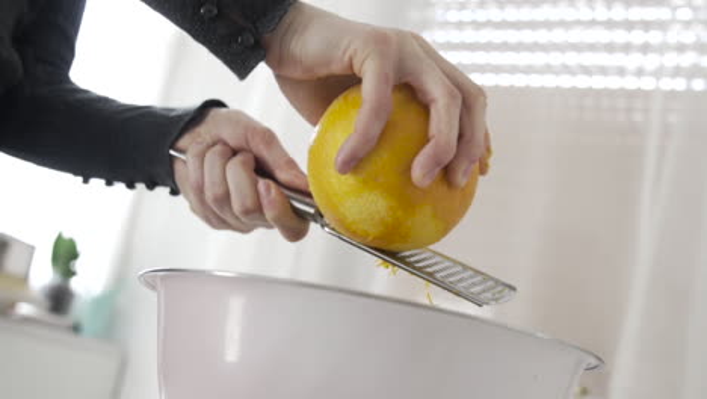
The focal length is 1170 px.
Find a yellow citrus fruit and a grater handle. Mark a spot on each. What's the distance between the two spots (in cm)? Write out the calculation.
Yellow citrus fruit: at (384, 179), depth ≈ 61.3 cm
Grater handle: at (293, 195), depth ≈ 71.7 cm
Gap in the image plane ≈ 5.4 cm
Depth gap = 71.7 - 61.3 = 10.4 cm
Total distance = √(gap in the image plane² + depth gap²) = √(5.4² + 10.4²) = 11.7 cm
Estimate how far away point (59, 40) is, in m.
0.931
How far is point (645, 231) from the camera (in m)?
1.055
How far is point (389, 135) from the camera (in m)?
0.610
